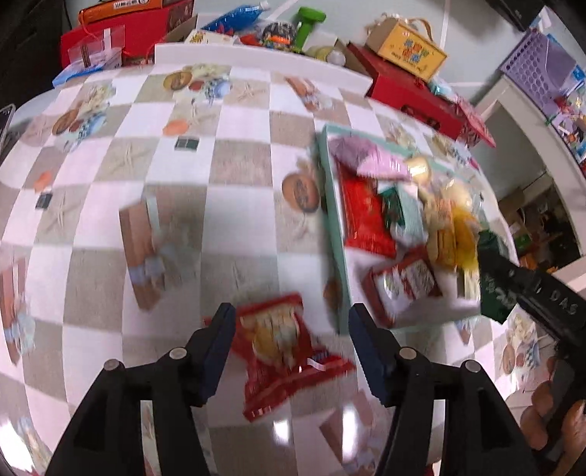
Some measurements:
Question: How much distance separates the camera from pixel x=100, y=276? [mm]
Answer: ~138mm

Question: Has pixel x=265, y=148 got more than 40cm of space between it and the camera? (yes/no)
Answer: no

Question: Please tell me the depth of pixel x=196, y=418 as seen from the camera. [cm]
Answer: ~12.0cm

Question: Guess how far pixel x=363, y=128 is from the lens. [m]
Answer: ~0.323m

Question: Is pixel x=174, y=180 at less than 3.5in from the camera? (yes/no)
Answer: no

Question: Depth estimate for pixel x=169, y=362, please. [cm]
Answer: ~6.4cm

